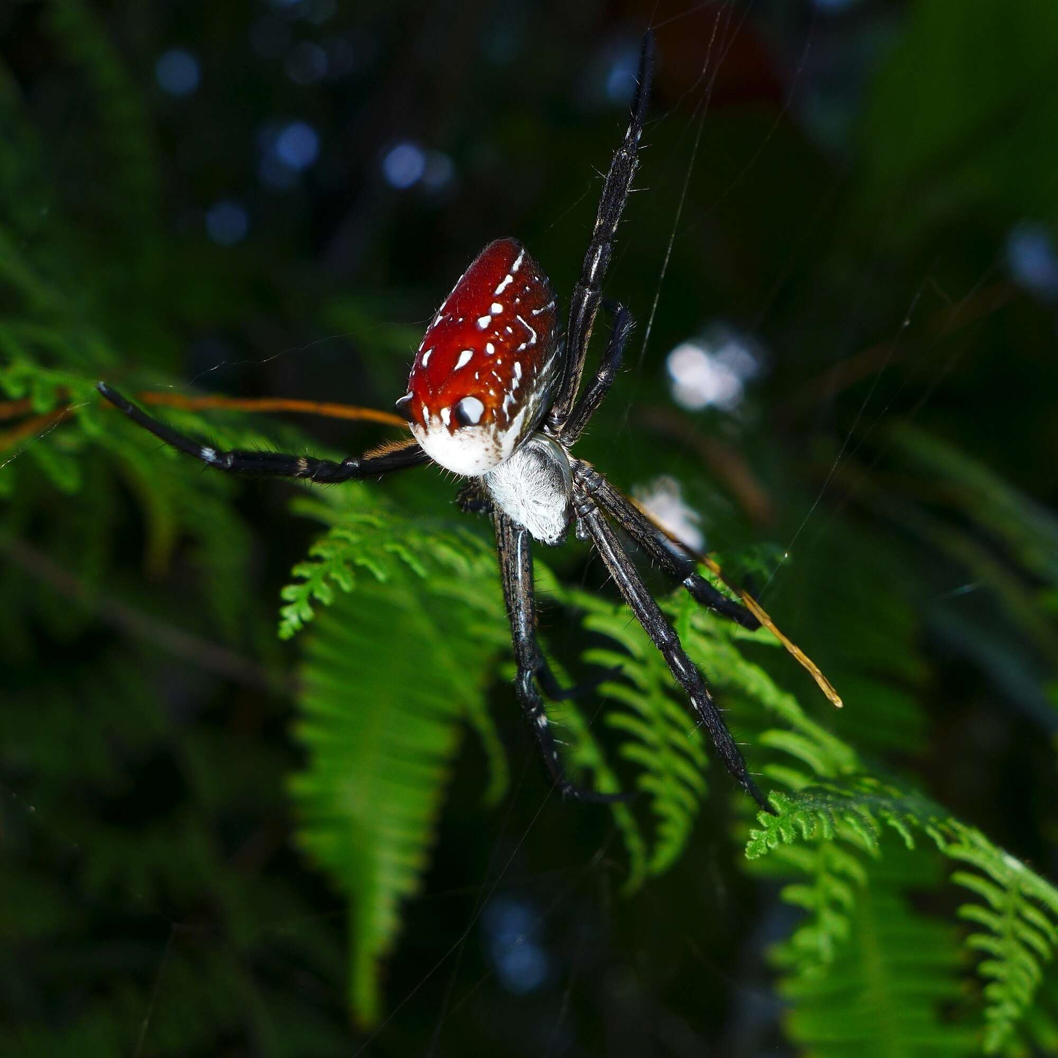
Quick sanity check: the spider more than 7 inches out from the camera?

no

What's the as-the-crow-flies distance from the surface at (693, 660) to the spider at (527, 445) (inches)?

about 0.7 inches

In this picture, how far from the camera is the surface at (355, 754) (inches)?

about 4.2 inches

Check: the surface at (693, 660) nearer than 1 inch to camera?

no

